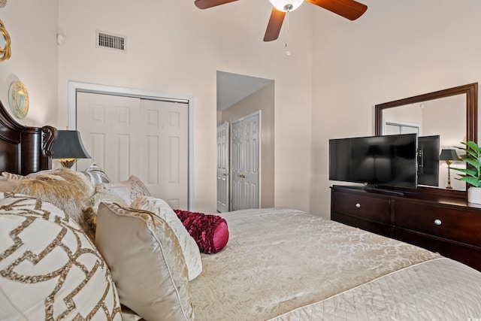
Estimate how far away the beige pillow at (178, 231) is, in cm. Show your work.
Edges: (141, 196), (202, 272)
Actual size ≈ 38.5 cm
Apparent size = sqrt((202 - 141)^2 + (272 - 196)^2) = 97 px
Focal length ≈ 250 px
Distance = focal length * actual size / apparent size = 250 * 38.5 / 97 = 99.2 cm
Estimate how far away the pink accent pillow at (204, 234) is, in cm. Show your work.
Edges: (186, 210), (214, 253)
Actual size ≈ 26.0 cm
Apparent size = sqrt((214 - 186)^2 + (253 - 210)^2) = 51 px
Distance = focal length * actual size / apparent size = 250 * 26.0 / 51 = 127.5 cm
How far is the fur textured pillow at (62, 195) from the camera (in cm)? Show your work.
Edges: (13, 188), (94, 236)
Actual size ≈ 32.9 cm
Apparent size = sqrt((94 - 13)^2 + (236 - 188)^2) = 94 px
Distance = focal length * actual size / apparent size = 250 * 32.9 / 94 = 87.5 cm
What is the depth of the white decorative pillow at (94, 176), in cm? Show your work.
Edges: (92, 163), (107, 183)
Actual size ≈ 17.1 cm
Apparent size = sqrt((107 - 92)^2 + (183 - 163)^2) = 25 px
Distance = focal length * actual size / apparent size = 250 * 17.1 / 25 = 171.0 cm
